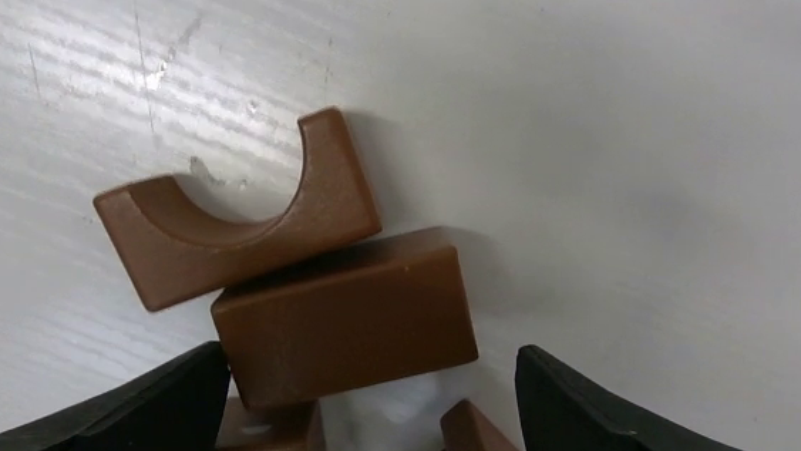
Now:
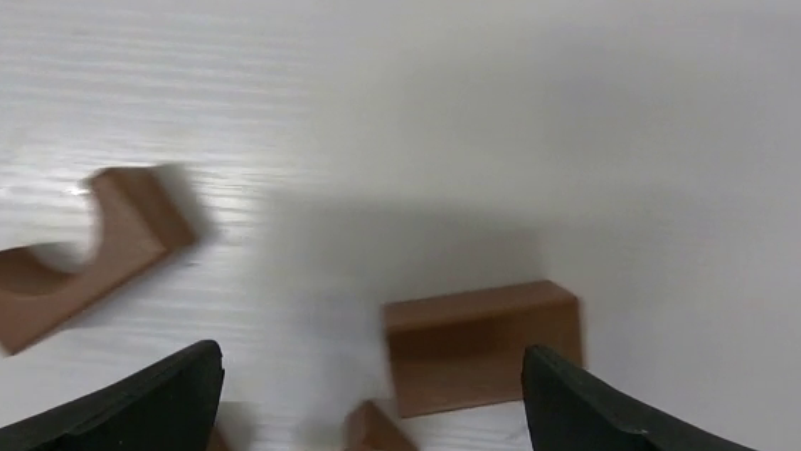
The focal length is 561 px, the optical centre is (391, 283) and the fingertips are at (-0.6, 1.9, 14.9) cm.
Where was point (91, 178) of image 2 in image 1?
[306, 116]
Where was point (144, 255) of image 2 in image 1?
[343, 224]
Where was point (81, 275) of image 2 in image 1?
[258, 230]
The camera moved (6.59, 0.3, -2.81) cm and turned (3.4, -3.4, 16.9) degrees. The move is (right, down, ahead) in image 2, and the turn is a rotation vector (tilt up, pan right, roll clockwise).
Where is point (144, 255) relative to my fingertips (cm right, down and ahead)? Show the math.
Match in image 1: (343, 224)
Lens distortion: small
Without the rotation = (343, 224) rotated by (-3.4, 3.4, -16.9) degrees = (366, 269)
Parallax in x = 366 - 144 = 222 px
Pixels from centre = 366 - 391 = -25 px
Depth = (focal length * move right - pixels from centre * move ahead) / parallax = (561 * 6.59 - (-25) * (-2.81)) / 222 = (3696.99 - 70.25) / 222 = 3626.74 / 222 = 16.3 cm
Right of the camera = (x - centre x) * depth / focal length = (144 - 391) * 16.3 / 561 = -7.2 cm
Down from the camera = (y - centre y) * depth / focal length = (255 - 283) * 16.3 / 561 = -0.8 cm
From the fingertips = (right, down, depth) - fingertips = (-7.2, -0.8, 16.3) - (-0.6, 1.9, 14.9) = (-6.6, -2.7, 1.4) cm
Between the fingers? no
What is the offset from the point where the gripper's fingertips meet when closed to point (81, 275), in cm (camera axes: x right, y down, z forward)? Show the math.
Match in image 1: (258, 230)
Lens distortion: small
Without the rotation = (258, 230) rotated by (-3.4, 3.4, -16.9) degrees = (288, 299)
Parallax in x = 288 - 81 = 207 px
Pixels from centre = 288 - 391 = -103 px
Depth = (focal length * move right - pixels from centre * move ahead) / parallax = (561 * 6.59 - (-103) * (-2.81)) / 207 = (3696.99 - 289.43) / 207 = 3407.56 / 207 = 16.5 cm
Right of the camera = (x - centre x) * depth / focal length = (81 - 391) * 16.5 / 561 = -9.1 cm
Down from the camera = (y - centre y) * depth / focal length = (275 - 283) * 16.5 / 561 = -0.2 cm
From the fingertips = (right, down, depth) - fingertips = (-9.1, -0.2, 16.5) - (-0.6, 1.9, 14.9) = (-8.5, -2.1, 1.6) cm
Between the fingers? no
